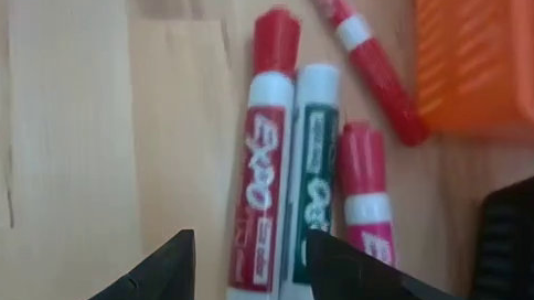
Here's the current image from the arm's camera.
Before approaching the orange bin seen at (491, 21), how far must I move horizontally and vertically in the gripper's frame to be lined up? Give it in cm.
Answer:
Move the gripper 7.3 centimeters right and 6.3 centimeters up.
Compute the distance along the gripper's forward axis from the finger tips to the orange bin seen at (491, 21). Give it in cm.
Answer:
Estimated 2.2 centimeters.
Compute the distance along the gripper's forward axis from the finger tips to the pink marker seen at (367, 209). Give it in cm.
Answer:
Estimated 2.2 centimeters.
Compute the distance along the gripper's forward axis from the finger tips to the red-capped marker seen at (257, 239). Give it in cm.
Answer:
Estimated 1.1 centimeters.
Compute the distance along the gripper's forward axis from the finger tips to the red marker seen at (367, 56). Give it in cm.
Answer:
Estimated 5.8 centimeters.
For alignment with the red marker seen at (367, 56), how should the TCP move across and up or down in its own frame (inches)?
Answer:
To center the red marker seen at (367, 56) on the tool axis, the gripper moves 2.0 inches right and 2.0 inches up.
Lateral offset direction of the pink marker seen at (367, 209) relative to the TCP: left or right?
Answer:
From what I can see, right.
